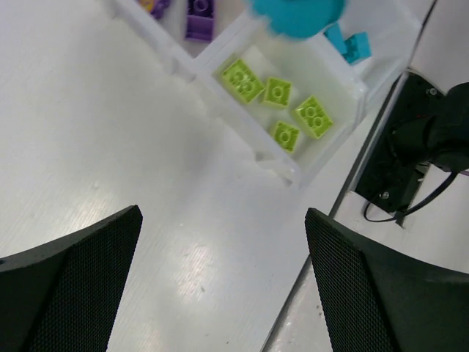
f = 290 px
Query: To slide the lime green brick at (286, 135) toward the purple lego at (201, 10), which way do I push it, left or right, from the camera's view?
Result: Left
Query: Trimming the picture from its right side, which would disappear sooner: the purple lego at (201, 10) or the lime green lego at (310, 115)?
Result: The lime green lego
Query: In pixel coordinates with the origin at the top-left and y increasing downward, which has the smaller y value: the lime green brick at (286, 135) or the purple lego at (201, 10)?
Result: The purple lego
Query: With y measured downward from the top of the image, whose center has the lower y number, the lime green lego at (310, 115) or the purple lego at (201, 10)?
Result: The purple lego
